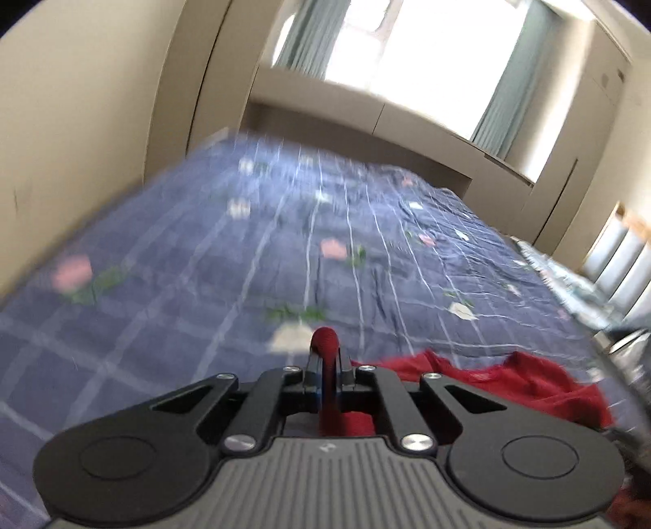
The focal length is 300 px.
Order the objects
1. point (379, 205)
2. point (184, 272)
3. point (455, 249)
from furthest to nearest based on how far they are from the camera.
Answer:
point (379, 205) > point (455, 249) > point (184, 272)

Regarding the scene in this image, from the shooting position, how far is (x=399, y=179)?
3.370 feet

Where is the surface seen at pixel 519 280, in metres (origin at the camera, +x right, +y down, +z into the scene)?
(0.459, -0.002, 0.623)

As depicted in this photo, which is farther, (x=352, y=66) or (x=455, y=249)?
(x=352, y=66)

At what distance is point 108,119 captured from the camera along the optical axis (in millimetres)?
925

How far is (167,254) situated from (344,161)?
909 millimetres

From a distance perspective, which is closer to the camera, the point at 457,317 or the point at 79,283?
the point at 79,283

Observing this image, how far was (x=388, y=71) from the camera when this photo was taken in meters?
1.696

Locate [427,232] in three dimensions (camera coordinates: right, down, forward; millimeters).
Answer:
(228, -113, 671)

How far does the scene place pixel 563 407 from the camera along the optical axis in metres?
0.238

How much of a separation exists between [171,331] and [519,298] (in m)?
0.607

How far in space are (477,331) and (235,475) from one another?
15.96 inches

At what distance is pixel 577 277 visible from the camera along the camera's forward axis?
97.2 centimetres

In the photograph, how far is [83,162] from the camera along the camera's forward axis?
0.878 meters

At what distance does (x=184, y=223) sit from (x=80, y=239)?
140mm

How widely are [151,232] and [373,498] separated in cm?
35.7

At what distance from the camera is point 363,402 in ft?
0.314

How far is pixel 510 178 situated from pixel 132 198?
197.9cm

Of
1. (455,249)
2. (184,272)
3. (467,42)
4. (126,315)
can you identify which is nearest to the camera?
(126,315)

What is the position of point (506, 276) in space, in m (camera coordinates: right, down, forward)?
(0.406, -0.010, 0.604)

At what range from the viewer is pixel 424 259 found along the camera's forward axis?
0.532 metres

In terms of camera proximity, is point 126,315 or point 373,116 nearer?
point 126,315

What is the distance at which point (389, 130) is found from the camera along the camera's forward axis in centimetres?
147.0
